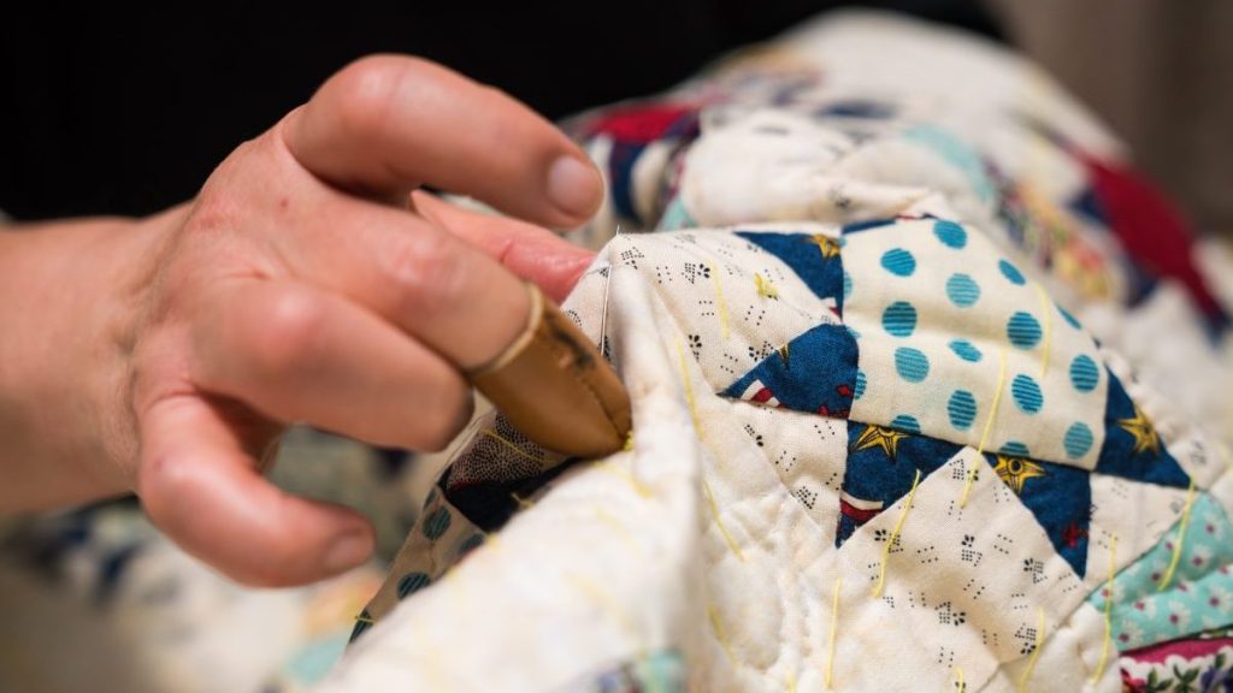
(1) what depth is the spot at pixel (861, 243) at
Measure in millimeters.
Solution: Approx. 368 mm
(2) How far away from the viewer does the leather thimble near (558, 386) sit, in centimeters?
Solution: Approx. 29.9 cm
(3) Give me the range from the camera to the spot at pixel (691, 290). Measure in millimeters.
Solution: Approx. 333 mm
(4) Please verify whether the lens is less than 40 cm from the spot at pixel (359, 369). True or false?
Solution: True
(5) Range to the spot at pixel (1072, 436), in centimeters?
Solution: Approx. 35.4 cm
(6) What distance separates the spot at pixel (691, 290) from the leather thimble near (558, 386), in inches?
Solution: Approx. 1.9 in
